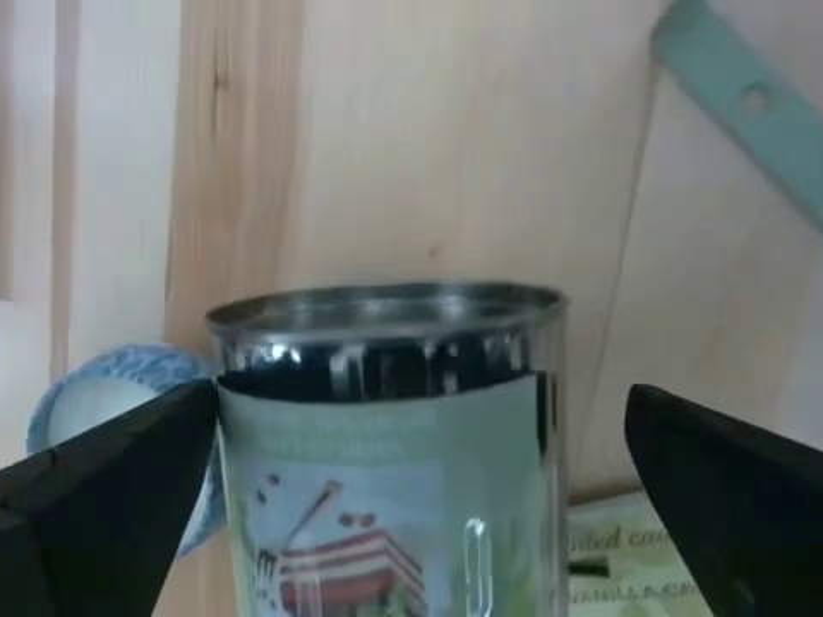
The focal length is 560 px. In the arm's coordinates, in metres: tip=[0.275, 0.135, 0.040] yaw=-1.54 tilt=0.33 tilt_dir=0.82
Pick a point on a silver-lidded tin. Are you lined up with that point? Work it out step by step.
Silver-lidded tin: pixel (345, 348)
Where the gripper would land: (423, 404)
Offset right in the picture ~ -0.010 m
Offset up in the picture ~ 0.015 m
Picture right, in the arm's axes = (cos(yaw), sin(yaw)) = (cos(-1.54), sin(-1.54)) = (0.031, -1.000)
Picture up, in the arm's axes = (-sin(yaw), cos(yaw)) = (1.000, 0.031)
Move = offset right * picture right + offset up * picture up = -0.010 * (0.031, -1.000) + 0.015 * (1.000, 0.031) = (0.015, 0.010) m
New position = tip + move = (0.275, 0.135) + (0.015, 0.010) = (0.290, 0.145) m
Length of the move = sqrt(0.015**2 + 0.010**2) = 0.018 m
Lined up (within 0.02 m)? 0.018 < 0.02, so yes
